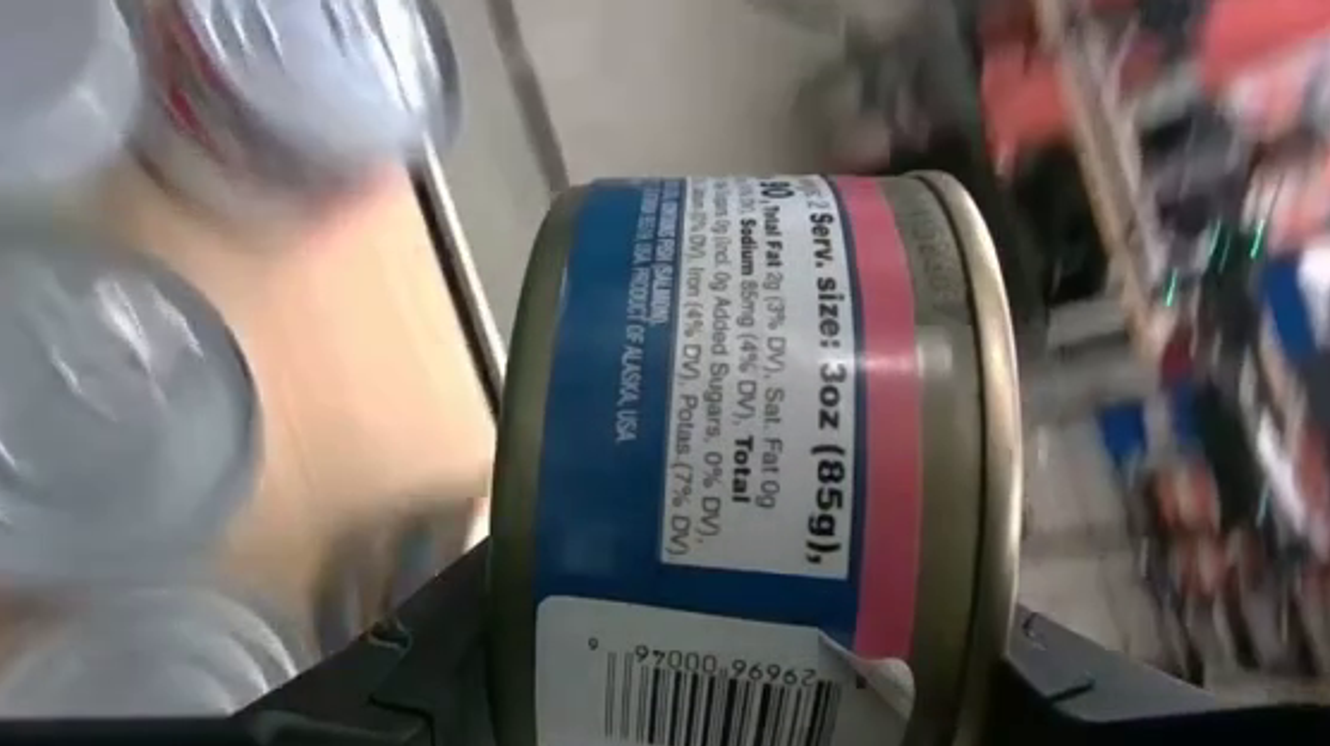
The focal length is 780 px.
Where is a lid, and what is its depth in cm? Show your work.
Location: (60, 410)
Edge pixels: (59, 235), (59, 584)
Size in pixels = 584 - 235 = 349 px
True size ≈ 8.5 cm
Depth = focal length * true size / size in pixels = 780 * 8.5 / 349 = 19.0 cm
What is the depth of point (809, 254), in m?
0.08
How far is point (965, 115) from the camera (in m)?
2.46
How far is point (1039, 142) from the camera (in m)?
2.35
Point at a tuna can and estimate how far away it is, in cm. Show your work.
Location: (761, 422)
Edge pixels: (498, 482), (1018, 522)
Size in pixels = sqrt((1018 - 498)^2 + (522 - 482)^2) = 522 px
True size ≈ 4.7 cm
Depth = focal length * true size / size in pixels = 780 * 4.7 / 522 = 7.0 cm
